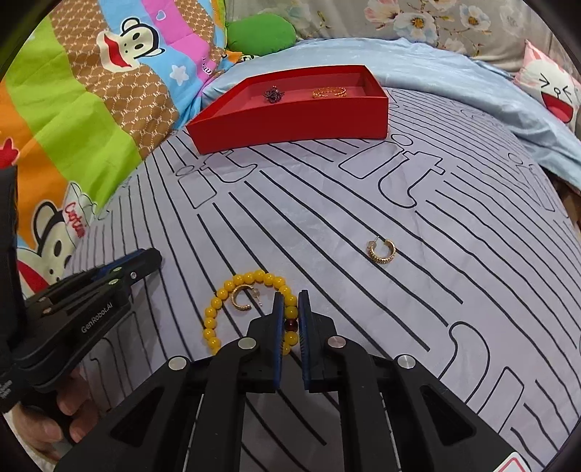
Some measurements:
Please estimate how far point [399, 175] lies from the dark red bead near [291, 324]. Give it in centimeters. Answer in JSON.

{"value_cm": 15.2}

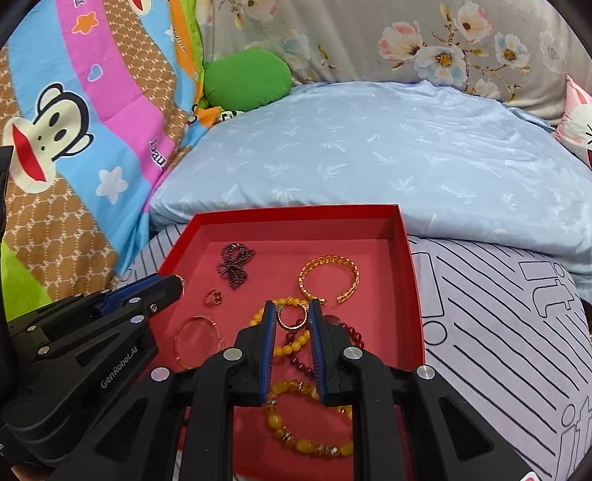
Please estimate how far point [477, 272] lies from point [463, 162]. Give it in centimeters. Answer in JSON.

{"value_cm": 20.0}

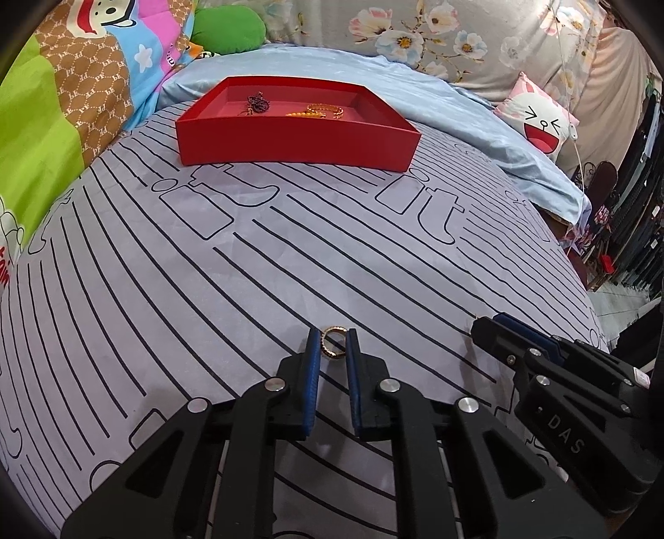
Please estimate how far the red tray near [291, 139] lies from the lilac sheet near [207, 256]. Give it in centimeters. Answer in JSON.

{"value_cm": 13.2}

